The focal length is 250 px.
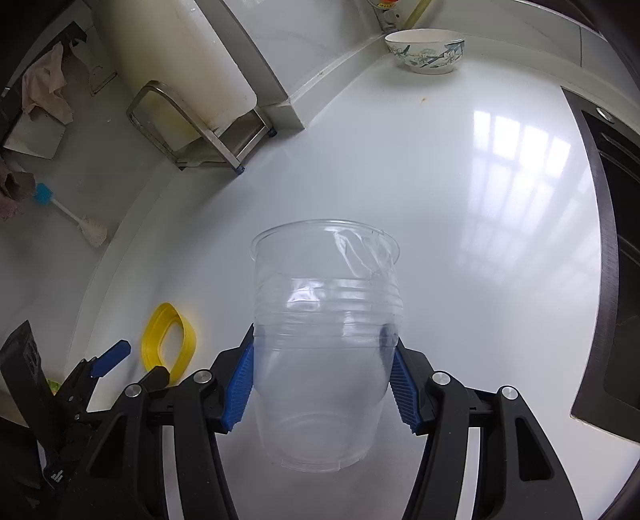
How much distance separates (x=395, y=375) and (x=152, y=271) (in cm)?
31.6

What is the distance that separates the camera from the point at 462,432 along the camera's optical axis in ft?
0.164

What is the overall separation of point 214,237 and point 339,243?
7.26 inches

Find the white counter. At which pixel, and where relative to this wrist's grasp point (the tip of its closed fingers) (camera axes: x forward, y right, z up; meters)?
(440, 180), offset (0.036, 0.091, 0.108)

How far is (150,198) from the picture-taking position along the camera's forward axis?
36.3 centimetres

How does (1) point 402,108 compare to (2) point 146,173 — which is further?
(2) point 146,173

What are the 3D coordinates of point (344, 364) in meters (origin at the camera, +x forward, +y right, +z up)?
(0.094, 0.009, -0.037)

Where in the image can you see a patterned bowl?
(425, 50)

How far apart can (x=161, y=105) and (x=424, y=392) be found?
368 millimetres

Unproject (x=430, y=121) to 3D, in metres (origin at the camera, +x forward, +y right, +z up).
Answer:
(0.196, 0.110, 0.153)

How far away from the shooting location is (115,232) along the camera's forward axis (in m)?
0.329

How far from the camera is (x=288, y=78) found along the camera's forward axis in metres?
0.227

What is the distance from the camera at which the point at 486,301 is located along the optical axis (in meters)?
0.121

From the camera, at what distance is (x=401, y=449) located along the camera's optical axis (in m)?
0.105

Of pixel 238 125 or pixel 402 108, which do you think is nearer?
pixel 402 108

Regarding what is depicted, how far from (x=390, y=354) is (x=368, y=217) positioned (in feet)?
0.355

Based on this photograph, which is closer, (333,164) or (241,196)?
(333,164)

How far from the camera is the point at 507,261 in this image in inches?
4.83

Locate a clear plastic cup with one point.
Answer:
[326,320]

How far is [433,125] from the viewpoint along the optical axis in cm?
19.2
